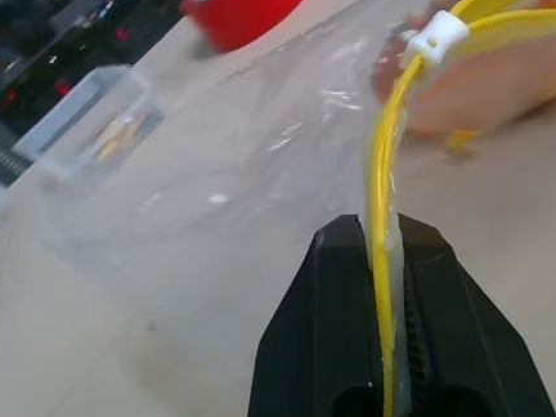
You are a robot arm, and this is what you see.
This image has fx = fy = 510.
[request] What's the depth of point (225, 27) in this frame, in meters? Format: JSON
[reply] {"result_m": 0.415}
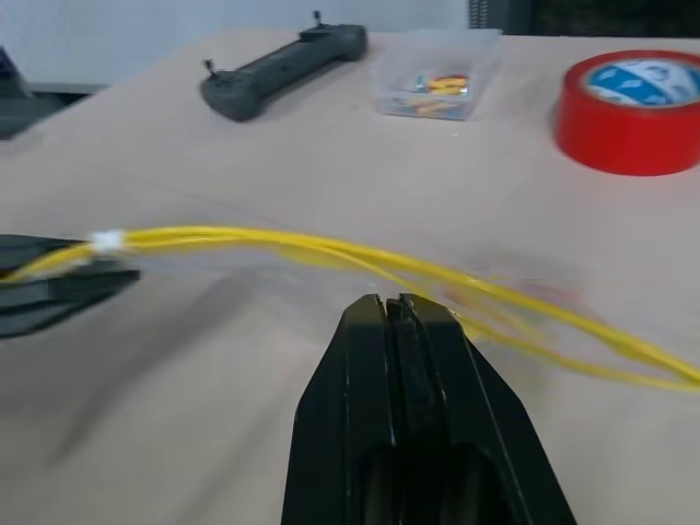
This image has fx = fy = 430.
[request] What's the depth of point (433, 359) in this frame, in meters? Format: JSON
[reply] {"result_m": 0.067}
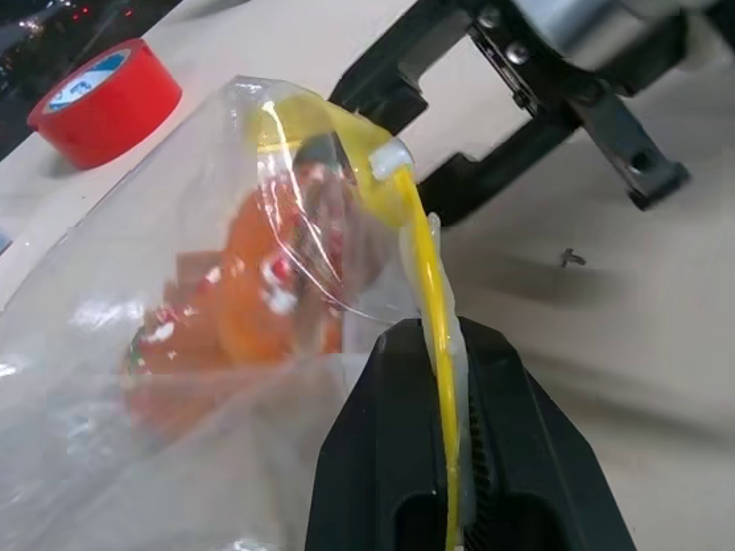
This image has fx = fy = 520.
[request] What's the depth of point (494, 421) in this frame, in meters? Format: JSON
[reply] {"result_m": 0.064}
